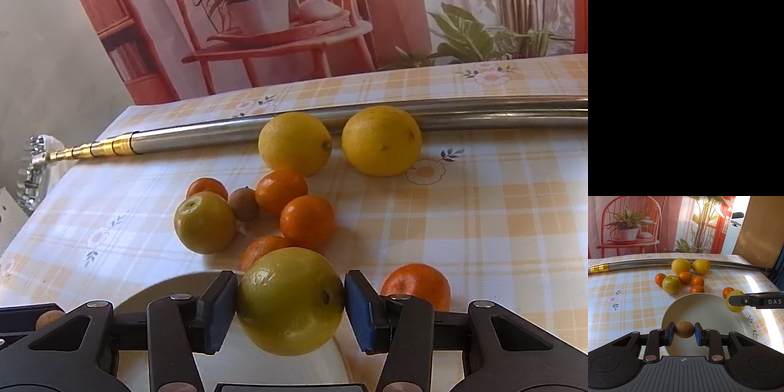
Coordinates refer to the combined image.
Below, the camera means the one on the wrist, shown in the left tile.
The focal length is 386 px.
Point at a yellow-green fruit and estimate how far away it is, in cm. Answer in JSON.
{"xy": [290, 300], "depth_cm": 12.0}
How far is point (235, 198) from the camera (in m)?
0.299
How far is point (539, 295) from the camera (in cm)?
17.9
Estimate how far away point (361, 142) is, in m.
0.270
